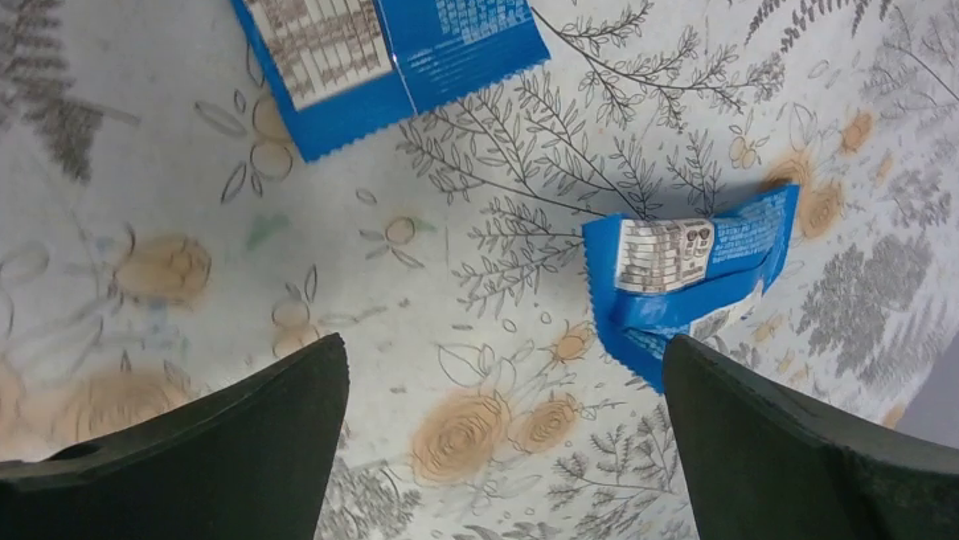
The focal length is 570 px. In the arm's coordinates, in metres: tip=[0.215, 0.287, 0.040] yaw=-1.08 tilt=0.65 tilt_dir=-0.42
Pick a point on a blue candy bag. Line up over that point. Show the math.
Blue candy bag: pixel (384, 32)
Spot straight below the gripper: (446, 291)
Gap right in the picture ~ -0.015 m
Gap up in the picture ~ 0.075 m
Picture right, in the arm's axes = (cos(yaw), sin(yaw)) = (cos(-1.08), sin(-1.08)) = (0.471, -0.882)
Picture up, in the arm's axes = (-sin(yaw), cos(yaw)) = (0.882, 0.471)
Move = gap right * picture right + gap up * picture up = -0.015 * (0.471, -0.882) + 0.075 * (0.882, 0.471) = (0.059, 0.049) m
Target = tip + move = (0.215, 0.287) + (0.059, 0.049) = (0.274, 0.336) m
Length of the move = sqrt(0.059**2 + 0.049**2) = 0.077 m
Lined up before moving (within 0.02 m)? 0.077 >= 0.02, so no
